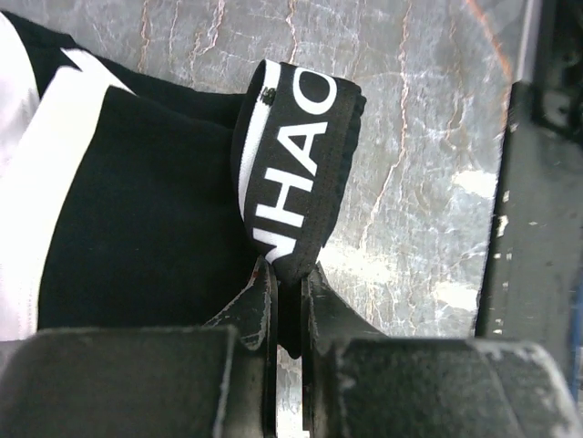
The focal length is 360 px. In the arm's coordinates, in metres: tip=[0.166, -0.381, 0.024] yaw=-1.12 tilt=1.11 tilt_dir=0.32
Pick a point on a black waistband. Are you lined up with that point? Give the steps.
Black waistband: at (297, 154)
Where the gripper would land if lowered straight down: (292, 265)
Error right in the image ≈ -0.008 m
Error up in the image ≈ 0.034 m
Image right, in the arm's axes = (cos(yaw), sin(yaw)) = (cos(-1.12), sin(-1.12)) = (0.436, -0.900)
Image up, in the arm's axes = (-sin(yaw), cos(yaw)) = (0.900, 0.436)
Move = error right × image right + error up × image up = -0.008 × (0.436, -0.900) + 0.034 × (0.900, 0.436) = (0.027, 0.022) m
Target = tip + move = (0.166, -0.381) + (0.027, 0.022) = (0.193, -0.359) m
Length of the move = √(0.027² + 0.022²) = 0.035 m
Lined up (within 0.02 m)? 0.035 ≥ 0.02, so no
